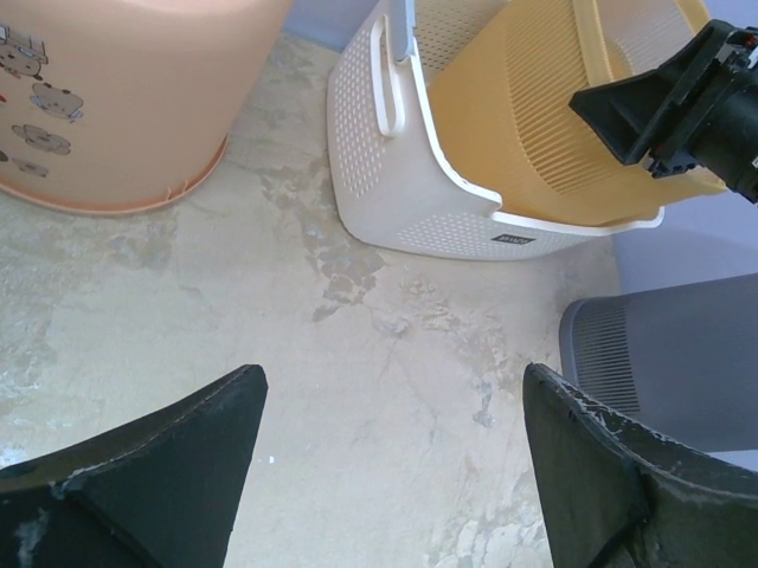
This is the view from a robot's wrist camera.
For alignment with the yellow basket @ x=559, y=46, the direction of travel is right.
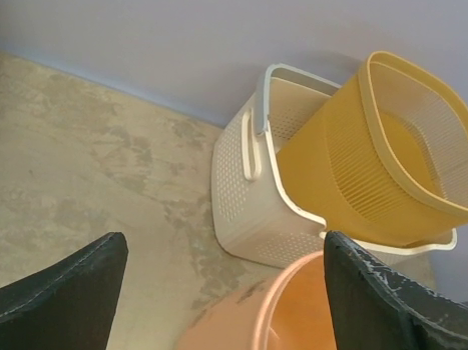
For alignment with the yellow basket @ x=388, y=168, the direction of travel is right.
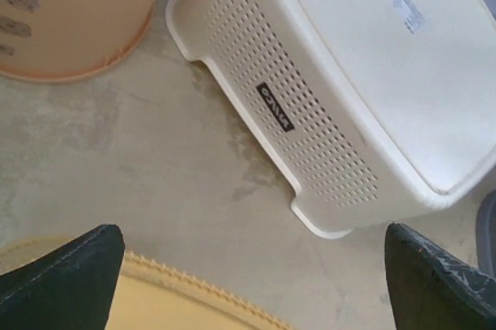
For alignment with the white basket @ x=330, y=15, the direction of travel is right.
